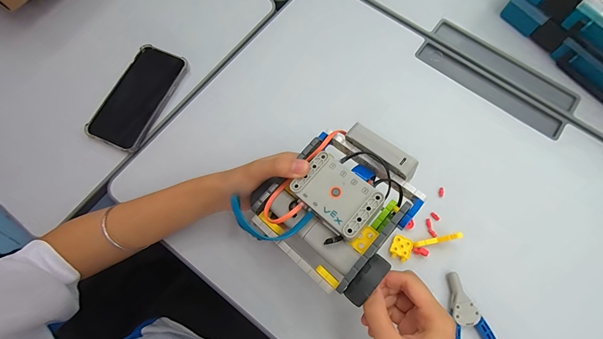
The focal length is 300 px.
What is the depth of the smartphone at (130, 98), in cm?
44.5
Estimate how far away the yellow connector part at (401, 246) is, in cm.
38.7
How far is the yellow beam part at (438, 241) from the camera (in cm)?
38.1
